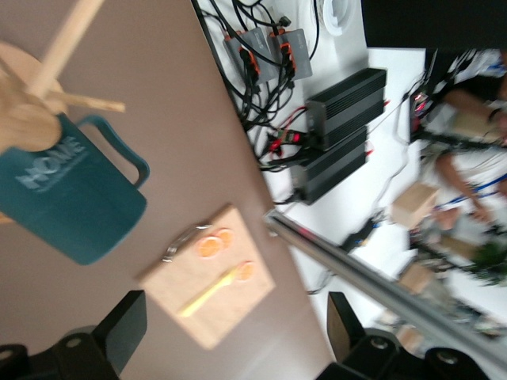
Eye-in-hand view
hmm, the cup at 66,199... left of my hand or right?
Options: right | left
left
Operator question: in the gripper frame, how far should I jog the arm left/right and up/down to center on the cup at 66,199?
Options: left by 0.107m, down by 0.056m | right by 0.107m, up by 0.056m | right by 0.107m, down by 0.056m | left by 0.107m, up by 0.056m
left by 0.107m, up by 0.056m
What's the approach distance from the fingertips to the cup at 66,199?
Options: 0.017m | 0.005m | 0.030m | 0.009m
0.030m
